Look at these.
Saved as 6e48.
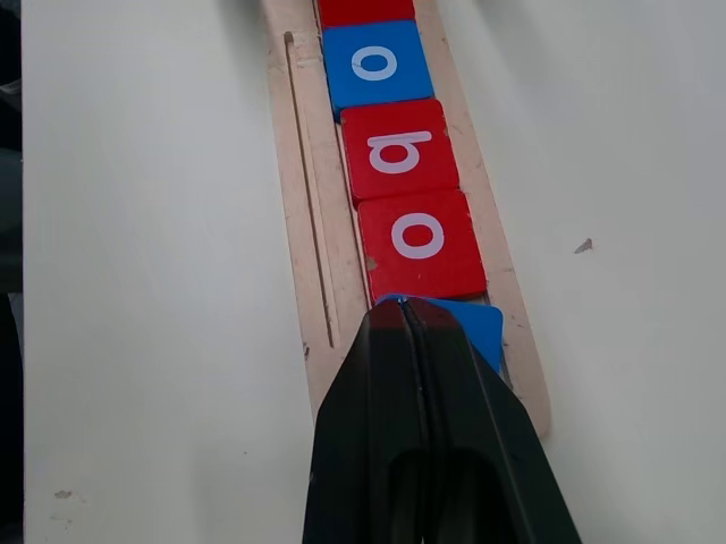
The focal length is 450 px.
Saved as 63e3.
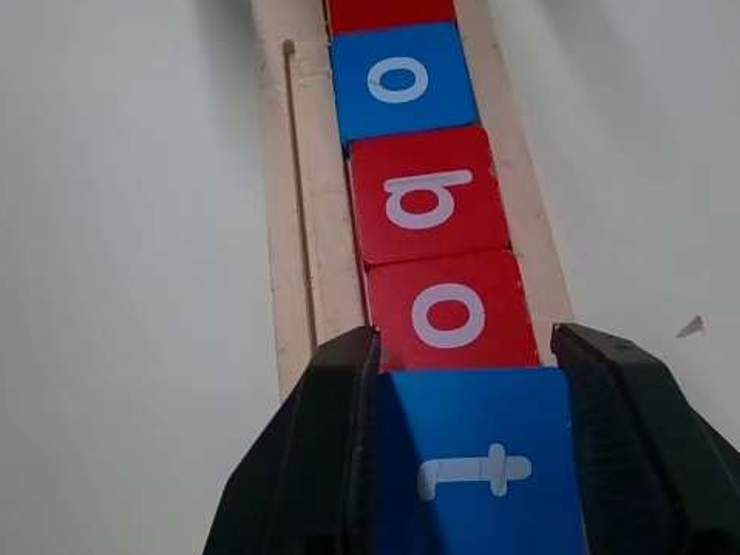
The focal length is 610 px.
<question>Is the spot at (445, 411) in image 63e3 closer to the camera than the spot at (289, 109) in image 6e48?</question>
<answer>Yes</answer>
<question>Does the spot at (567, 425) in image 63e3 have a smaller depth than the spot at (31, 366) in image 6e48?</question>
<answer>Yes</answer>
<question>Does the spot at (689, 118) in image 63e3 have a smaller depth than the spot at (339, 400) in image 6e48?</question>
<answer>No</answer>
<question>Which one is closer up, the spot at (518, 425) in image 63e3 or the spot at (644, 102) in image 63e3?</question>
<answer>The spot at (518, 425) in image 63e3</answer>
